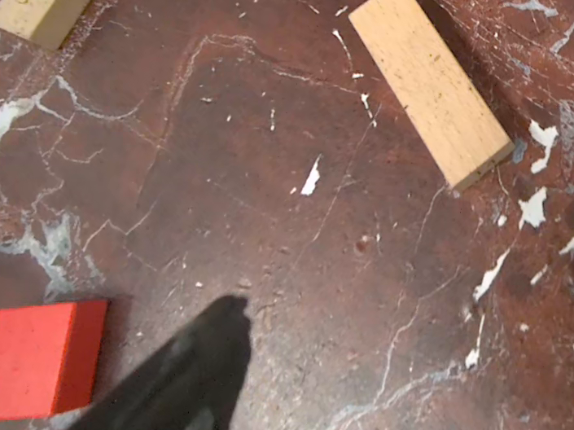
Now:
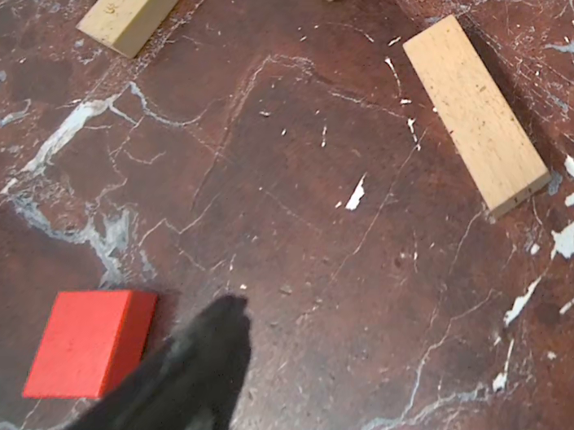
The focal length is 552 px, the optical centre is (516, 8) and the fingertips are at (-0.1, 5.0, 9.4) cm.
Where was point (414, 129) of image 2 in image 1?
[369, 105]
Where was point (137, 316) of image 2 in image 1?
[85, 327]
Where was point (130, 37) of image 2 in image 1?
[50, 28]
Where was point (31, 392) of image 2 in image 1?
out of view
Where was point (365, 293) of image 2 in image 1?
[327, 280]
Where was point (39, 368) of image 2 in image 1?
out of view
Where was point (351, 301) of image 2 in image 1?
[313, 290]
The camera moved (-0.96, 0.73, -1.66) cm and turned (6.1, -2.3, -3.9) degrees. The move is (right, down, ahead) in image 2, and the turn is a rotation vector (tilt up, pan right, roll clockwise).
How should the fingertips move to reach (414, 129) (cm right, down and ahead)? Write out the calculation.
In image 1: (369, 105)
Lens distortion: small
With the camera's turn undone = (369, 105) rotated by (-6.1, 2.3, 3.9) degrees = (381, 156)
Shift in x = 381 − 414 = -33 px
Pixels from centre = 381 − 516 = -135 px
Depth = (focal length × move right − pixels from centre × move ahead) ÷ shift = (552 × (-0.96) − (-135) × (-1.66)) ÷ (-33) = (-529.92 − 224.1) ÷ (-33) = -754.02 ÷ (-33) = 22.8 cm
Right of the camera ≈ -4.2 cm
Down from the camera ≈ 4.7 cm
Offset = (right, down, depth) − fingertips = (-4.2, 4.7, 22.8) − (-0.1, 5.0, 9.4) = (-4.1, -0.3, 13.4) cm
If I closed now, would that point be between the fingertips? no
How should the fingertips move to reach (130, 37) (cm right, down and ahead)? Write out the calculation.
In image 1: (50, 28)
Lens distortion: small
With the camera's turn undone = (50, 28) rotated by (-6.1, 2.3, 3.9) degrees = (82, 55)
Shift in x = 82 − 130 = -48 px
Pixels from centre = 82 − 516 = -434 px
Depth = (focal length × move right − pixels from centre × move ahead) ÷ shift = (552 × (-0.96) − (-434) × (-1.66)) ÷ (-48) = (-529.92 − 720.44) ÷ (-48) = -1250.36 ÷ (-48) = 26.0 cm
Right of the camera = (x − centre x) × depth ÷ focal length = (130 − 516) × 26.0 ÷ 552 = -18.2 cm
Down from the camera = (y − centre y) × depth ÷ focal length = (37 − 8) × 26.0 ÷ 552 = 1.4 cm
Offset = (right, down, depth) − fingertips = (-18.2, 1.4, 26.0) − (-0.1, 5.0, 9.4) = (-18.1, -3.6, 16.6) cm
If I closed now, would that point be between the fingertips? no
